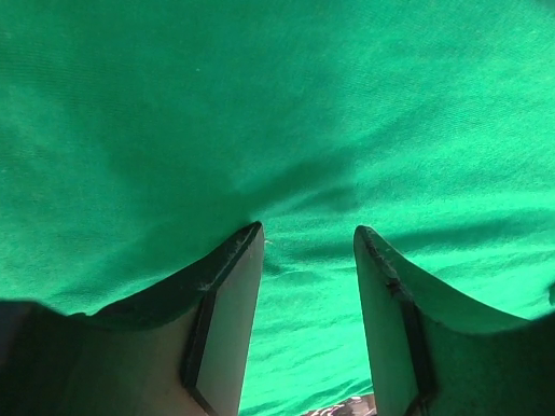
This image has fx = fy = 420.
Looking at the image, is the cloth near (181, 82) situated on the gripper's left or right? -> left
